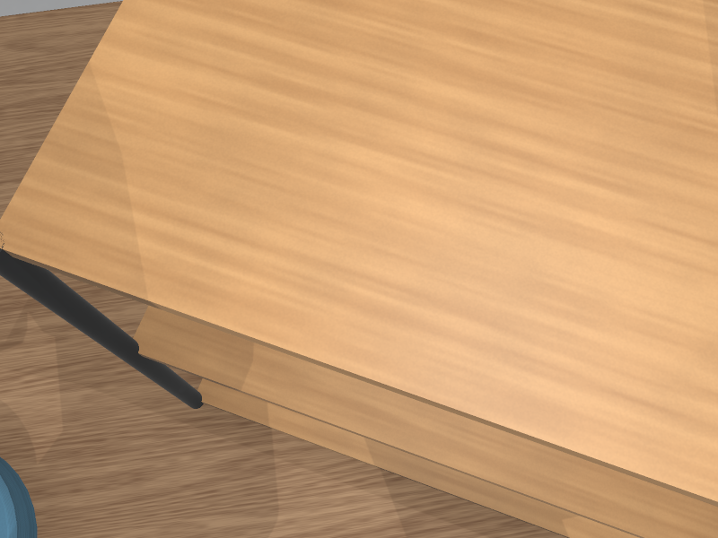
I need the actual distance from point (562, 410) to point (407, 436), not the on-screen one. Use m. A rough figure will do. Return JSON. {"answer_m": 0.14}
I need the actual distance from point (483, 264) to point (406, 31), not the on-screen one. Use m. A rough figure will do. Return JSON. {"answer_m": 0.08}
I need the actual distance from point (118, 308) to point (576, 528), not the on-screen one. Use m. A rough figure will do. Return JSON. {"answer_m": 0.33}
